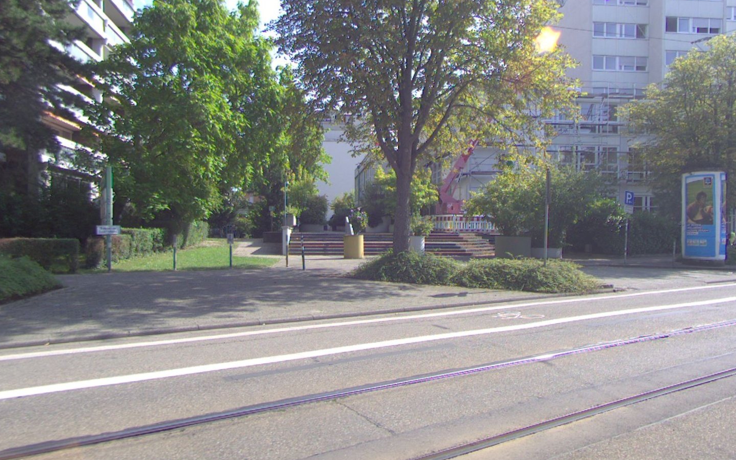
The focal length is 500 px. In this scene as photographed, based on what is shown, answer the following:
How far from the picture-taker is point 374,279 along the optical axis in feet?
42.2

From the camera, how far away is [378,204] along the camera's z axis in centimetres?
3164

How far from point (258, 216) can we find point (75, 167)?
18.4 metres

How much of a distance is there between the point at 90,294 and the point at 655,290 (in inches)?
503

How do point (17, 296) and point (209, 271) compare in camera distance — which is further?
point (209, 271)

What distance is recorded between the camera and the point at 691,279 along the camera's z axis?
50.2 ft

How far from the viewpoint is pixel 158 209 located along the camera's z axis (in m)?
23.2

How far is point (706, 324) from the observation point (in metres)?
7.94

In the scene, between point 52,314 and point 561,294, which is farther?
point 561,294

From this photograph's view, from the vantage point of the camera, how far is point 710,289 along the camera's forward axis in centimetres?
1257

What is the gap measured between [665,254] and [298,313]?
23227 millimetres

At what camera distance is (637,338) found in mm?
6859

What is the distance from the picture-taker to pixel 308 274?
1319 centimetres

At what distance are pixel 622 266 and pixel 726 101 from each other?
1192 cm

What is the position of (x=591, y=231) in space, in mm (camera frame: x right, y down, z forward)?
(11818, 61, 27214)

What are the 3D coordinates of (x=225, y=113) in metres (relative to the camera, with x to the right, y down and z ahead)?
(-5.92, -4.63, 20.49)

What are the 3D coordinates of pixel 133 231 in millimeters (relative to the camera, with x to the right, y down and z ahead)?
(-8482, 63, 17801)

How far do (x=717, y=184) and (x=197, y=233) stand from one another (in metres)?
25.3

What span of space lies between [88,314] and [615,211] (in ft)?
85.1

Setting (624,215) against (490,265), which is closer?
(490,265)

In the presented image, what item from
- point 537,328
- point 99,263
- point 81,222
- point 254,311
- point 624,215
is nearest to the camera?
point 537,328

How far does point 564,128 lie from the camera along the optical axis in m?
39.4

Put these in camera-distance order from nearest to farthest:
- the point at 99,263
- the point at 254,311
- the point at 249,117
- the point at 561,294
the point at 254,311 → the point at 561,294 → the point at 99,263 → the point at 249,117
